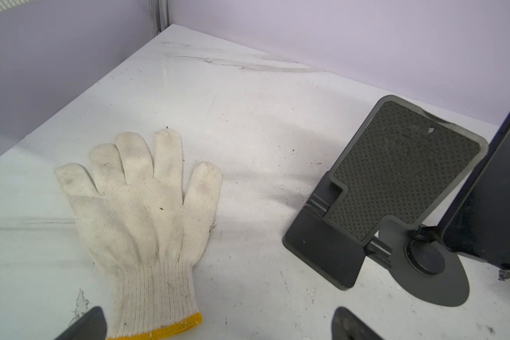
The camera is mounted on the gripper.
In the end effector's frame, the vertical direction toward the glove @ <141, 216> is down.
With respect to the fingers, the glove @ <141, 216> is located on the left.
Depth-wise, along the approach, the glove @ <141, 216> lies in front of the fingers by 0.117 m.
